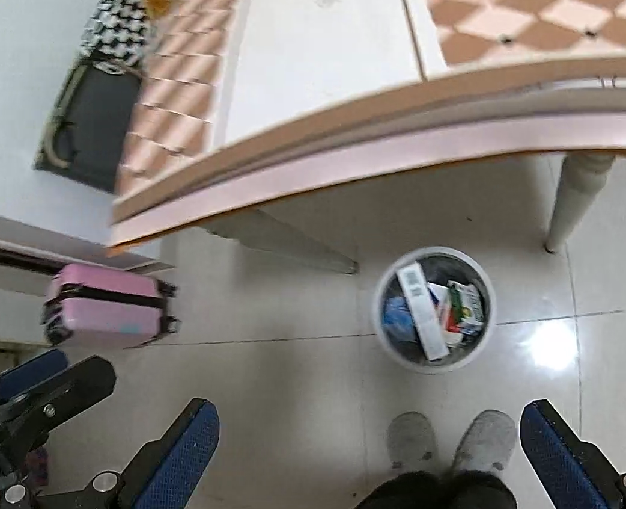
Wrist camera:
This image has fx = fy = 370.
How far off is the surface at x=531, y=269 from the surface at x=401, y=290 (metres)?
Around 0.354 metres.
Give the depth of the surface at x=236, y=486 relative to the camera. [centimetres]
About 109.6 centimetres.
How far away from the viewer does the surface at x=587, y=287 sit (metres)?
About 0.717 metres.
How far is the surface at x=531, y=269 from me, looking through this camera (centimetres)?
Somewhere near 80.3 centimetres.
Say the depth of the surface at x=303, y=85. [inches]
Roughly 13.8 inches from the viewpoint.
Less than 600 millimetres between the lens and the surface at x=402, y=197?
Nope
